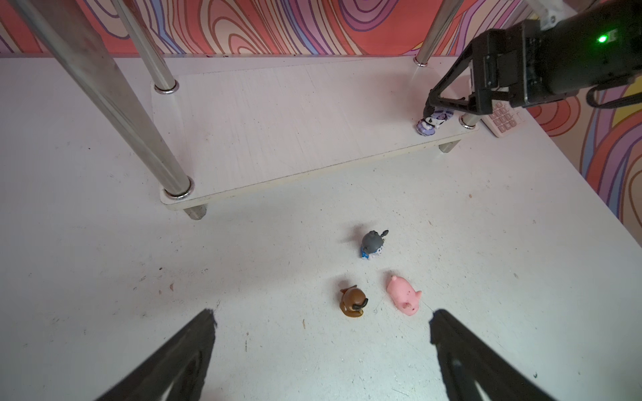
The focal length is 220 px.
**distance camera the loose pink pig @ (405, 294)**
about 11.4 in

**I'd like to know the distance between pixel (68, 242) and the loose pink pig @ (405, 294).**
about 16.5 in

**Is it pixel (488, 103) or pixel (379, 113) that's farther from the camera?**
pixel (379, 113)

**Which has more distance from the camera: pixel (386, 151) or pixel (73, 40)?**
pixel (386, 151)

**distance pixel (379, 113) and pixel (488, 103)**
about 6.5 in

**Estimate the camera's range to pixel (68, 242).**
about 10.6 in

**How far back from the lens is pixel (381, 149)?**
about 13.2 in

